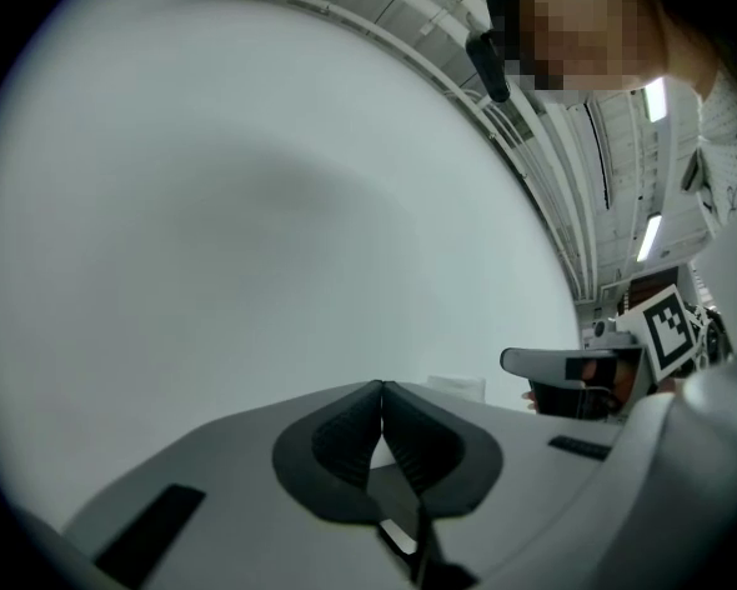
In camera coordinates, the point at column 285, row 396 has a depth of 130mm.
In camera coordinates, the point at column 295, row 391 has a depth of 134mm.
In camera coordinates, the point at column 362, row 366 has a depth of 167mm.
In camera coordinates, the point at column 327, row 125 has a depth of 203mm.
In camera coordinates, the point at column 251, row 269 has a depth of 135mm.
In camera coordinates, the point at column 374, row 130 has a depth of 249mm.
